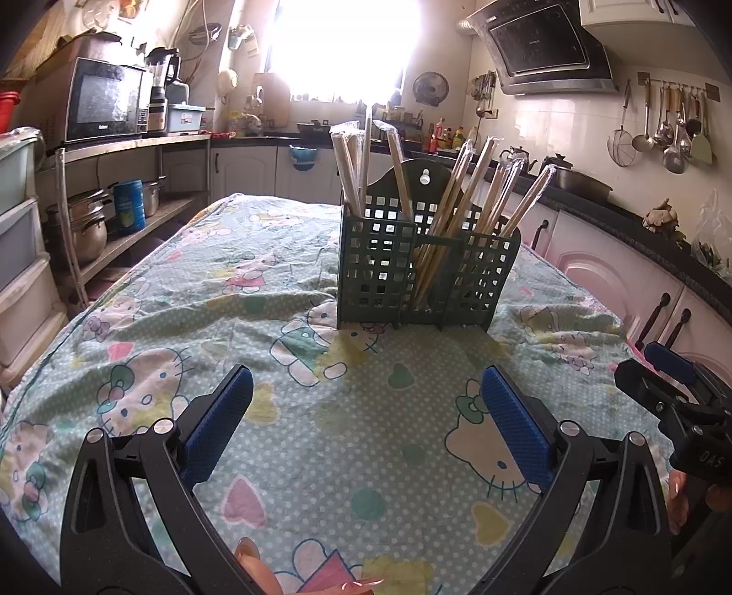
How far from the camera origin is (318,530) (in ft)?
0.35

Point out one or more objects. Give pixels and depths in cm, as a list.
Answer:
- tablecloth (320, 435): 16.5 cm

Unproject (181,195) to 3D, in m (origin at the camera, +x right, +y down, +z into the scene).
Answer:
(-1.073, -0.566, 1.327)

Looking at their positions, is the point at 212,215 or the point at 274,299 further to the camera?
the point at 212,215

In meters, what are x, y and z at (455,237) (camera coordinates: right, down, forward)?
(0.082, -0.050, 0.244)

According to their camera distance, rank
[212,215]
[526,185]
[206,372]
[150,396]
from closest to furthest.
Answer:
[150,396] → [206,372] → [212,215] → [526,185]

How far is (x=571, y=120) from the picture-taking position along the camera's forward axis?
0.90 metres

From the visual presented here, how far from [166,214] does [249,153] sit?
26.15 inches

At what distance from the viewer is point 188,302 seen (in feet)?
0.86

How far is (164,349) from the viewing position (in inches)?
7.65

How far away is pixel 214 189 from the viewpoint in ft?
4.84

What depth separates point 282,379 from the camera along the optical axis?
0.20m

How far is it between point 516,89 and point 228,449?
1.92 metres

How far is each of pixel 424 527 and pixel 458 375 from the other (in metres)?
0.14

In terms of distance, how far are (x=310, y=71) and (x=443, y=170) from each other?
2197 millimetres

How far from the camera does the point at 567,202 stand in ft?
1.69

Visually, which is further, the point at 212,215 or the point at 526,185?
the point at 526,185

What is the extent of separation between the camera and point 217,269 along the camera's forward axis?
13.12 inches
